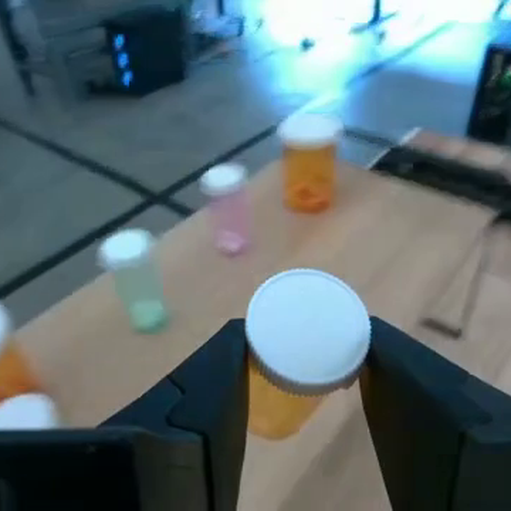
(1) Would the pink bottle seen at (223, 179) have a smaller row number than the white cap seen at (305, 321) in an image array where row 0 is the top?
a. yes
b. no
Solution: a
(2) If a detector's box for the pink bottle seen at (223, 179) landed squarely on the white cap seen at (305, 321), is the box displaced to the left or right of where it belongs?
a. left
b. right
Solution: b
